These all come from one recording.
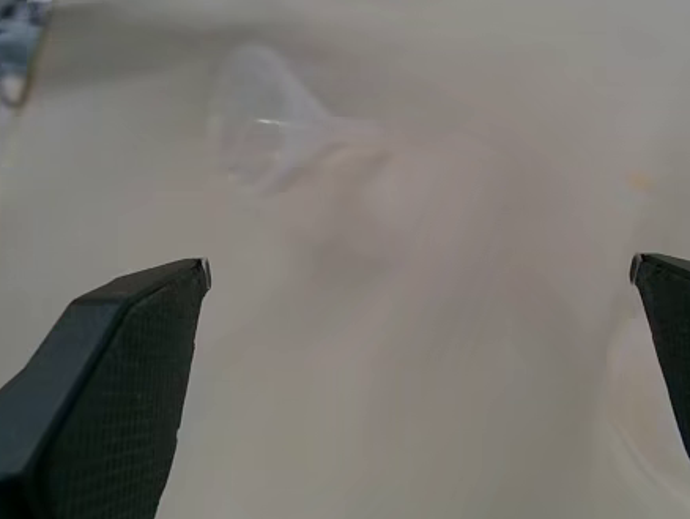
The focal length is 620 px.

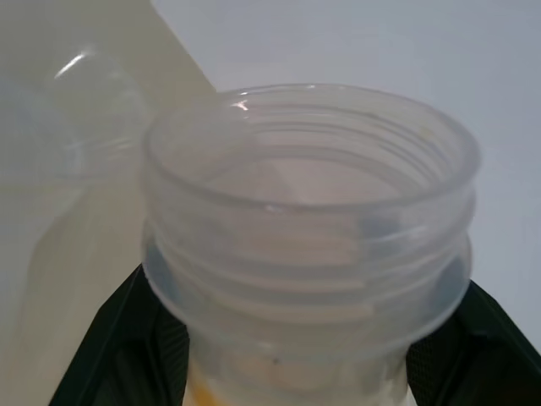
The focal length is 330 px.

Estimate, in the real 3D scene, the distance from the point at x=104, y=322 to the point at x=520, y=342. roughly 7.7 cm
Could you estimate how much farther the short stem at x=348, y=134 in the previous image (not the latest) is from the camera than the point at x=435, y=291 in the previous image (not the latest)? Roughly 6.5 cm farther from the camera.
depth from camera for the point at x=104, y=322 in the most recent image It's 6.1 cm away.
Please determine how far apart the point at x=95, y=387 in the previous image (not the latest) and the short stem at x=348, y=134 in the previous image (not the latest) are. ~24.0 cm
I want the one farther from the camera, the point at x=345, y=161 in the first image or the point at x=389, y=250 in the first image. The point at x=345, y=161 in the first image sits farther back.
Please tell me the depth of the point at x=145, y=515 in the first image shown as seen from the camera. I'd estimate 7.8 cm.
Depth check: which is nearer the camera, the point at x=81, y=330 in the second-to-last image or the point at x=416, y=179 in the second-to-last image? It's the point at x=81, y=330 in the second-to-last image.
